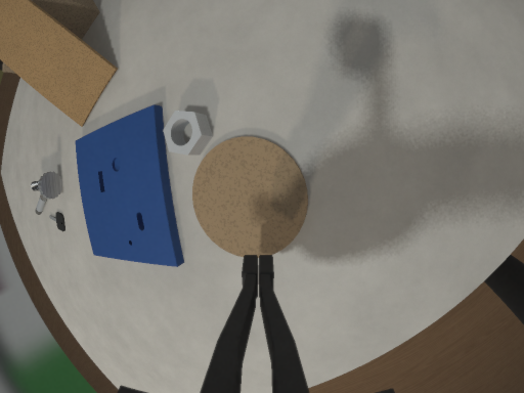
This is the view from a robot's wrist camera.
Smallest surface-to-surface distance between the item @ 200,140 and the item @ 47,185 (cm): 23 centimetres
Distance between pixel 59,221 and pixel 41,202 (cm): 6 centimetres
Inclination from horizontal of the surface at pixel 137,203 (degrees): 0°
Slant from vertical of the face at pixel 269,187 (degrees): 90°
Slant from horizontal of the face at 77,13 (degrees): 90°
